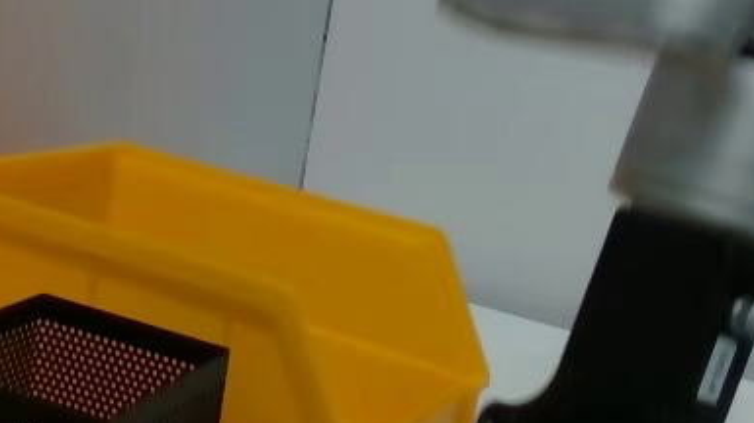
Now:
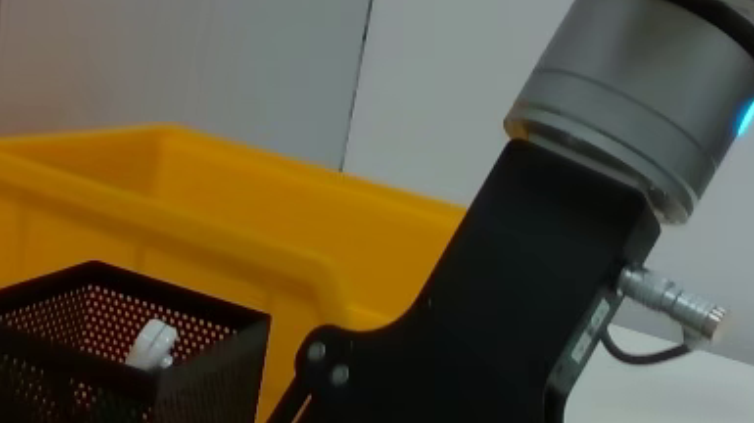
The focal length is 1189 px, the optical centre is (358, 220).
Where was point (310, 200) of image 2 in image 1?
[269, 220]
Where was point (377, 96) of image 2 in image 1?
[337, 106]
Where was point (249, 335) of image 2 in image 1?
[207, 371]
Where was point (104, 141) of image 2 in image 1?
[55, 163]
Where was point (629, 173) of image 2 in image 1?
moved
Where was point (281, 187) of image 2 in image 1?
[239, 206]
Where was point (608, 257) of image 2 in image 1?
moved
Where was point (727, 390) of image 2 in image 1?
hidden
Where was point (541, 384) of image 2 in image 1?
moved
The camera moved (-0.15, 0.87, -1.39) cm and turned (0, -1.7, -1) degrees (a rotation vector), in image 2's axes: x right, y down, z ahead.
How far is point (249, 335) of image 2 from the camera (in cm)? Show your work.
Match in image 1: (207, 371)
Lens distortion: small
Without the rotation = (207, 371) rotated by (0, 1.7, 1) degrees = (240, 368)
Shift in y = 368 − 335 = 33 px
Pixels from centre = 368 − 220 = 148 px
Depth = (focal length × move down − pixels from centre × move ahead) / shift = (1189 × 0.87 − 148 × (-1.39)) / 33 = (1034.43 − (-205.72)) / 33 = 1240.15 / 33 = 37.6 cm
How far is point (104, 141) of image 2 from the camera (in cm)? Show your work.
Match in image 1: (55, 163)
Lens distortion: small
Without the rotation = (55, 163) rotated by (0, 1.7, 1) degrees = (93, 158)
Shift in y = 158 − 141 = 17 px
Pixels from centre = 158 − 220 = -62 px
Depth = (focal length × move down − pixels from centre × move ahead) / shift = (1189 × 0.87 − (-62) × (-1.39)) / 17 = (1034.43 − 86.18) / 17 = 948.25 / 17 = 55.8 cm
